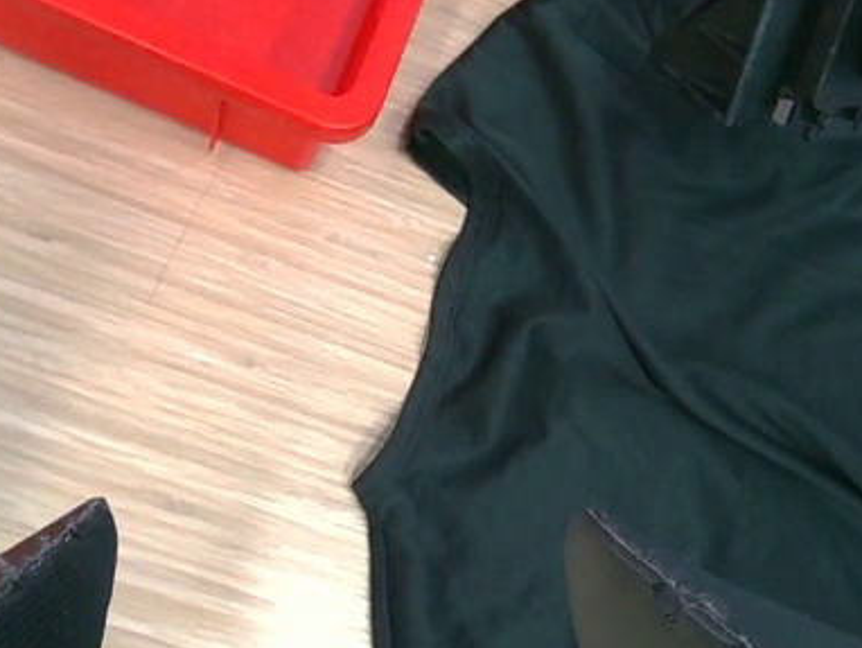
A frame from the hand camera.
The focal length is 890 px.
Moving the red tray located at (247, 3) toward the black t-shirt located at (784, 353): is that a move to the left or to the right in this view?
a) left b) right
b
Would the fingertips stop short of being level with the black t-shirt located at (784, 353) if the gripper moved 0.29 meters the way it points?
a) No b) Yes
a
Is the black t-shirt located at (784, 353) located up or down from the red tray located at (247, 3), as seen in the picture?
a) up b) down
b
